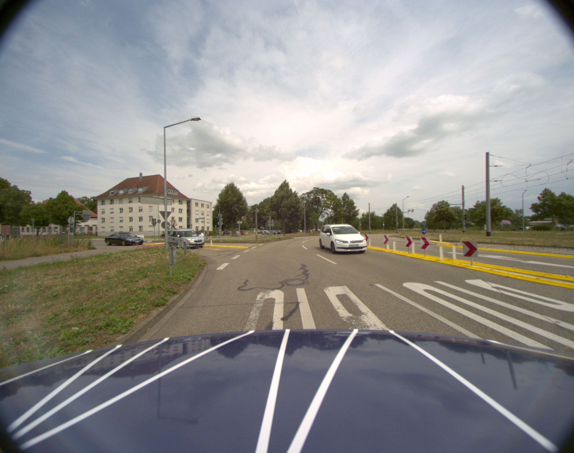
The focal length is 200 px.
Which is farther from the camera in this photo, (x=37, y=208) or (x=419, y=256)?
(x=37, y=208)

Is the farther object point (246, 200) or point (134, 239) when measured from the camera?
point (246, 200)

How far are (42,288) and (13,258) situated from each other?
34.8 feet

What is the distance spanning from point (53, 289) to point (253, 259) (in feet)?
23.6

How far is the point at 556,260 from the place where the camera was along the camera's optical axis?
24.2 ft

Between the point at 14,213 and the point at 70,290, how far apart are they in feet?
265

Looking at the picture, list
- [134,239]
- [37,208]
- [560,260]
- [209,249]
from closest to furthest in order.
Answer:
[560,260] < [209,249] < [134,239] < [37,208]

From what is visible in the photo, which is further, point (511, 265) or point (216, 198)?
point (216, 198)

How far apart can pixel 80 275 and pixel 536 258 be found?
56.9ft

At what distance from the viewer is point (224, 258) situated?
39.6ft

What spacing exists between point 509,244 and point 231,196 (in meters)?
39.3

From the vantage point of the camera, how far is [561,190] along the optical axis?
46.5m

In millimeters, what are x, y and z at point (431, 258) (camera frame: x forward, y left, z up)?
(8507, -6048, -1241)

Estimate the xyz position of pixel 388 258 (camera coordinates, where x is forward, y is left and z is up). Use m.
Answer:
(9.05, -4.51, -1.33)

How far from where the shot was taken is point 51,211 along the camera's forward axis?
4432 centimetres

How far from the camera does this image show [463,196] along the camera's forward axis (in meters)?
36.5

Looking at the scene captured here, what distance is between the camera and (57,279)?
6935 mm

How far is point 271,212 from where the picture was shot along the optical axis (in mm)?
40989

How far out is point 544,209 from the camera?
48.8 metres

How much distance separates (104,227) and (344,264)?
256 ft

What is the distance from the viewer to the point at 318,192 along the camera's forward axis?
202ft

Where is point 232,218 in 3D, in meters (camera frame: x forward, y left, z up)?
(44.84, 12.42, 2.29)

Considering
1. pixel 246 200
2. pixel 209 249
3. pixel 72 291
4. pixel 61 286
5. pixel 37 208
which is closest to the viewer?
pixel 72 291
